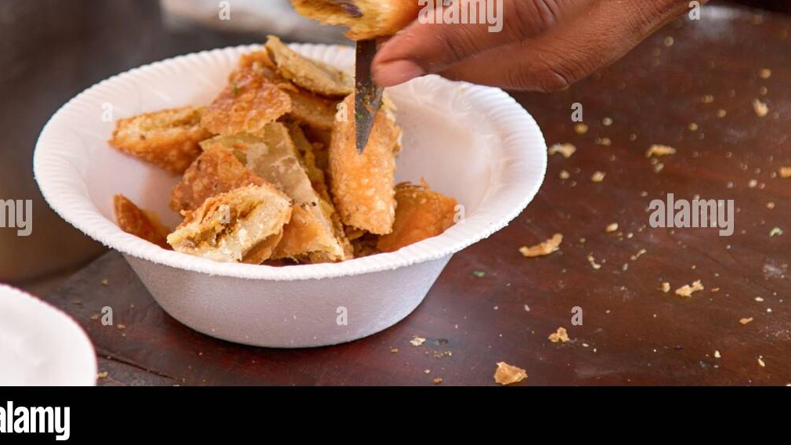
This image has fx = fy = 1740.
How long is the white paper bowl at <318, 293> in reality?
153 millimeters
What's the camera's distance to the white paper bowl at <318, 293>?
518 millimeters
